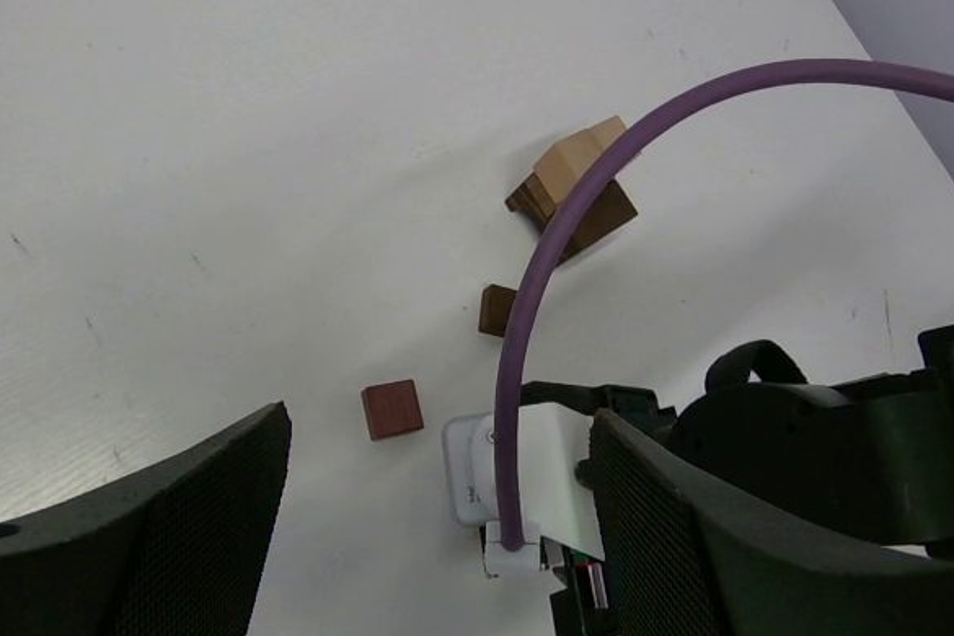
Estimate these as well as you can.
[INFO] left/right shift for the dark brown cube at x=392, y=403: left 3 centimeters
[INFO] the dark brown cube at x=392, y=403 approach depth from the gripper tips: 12 centimeters
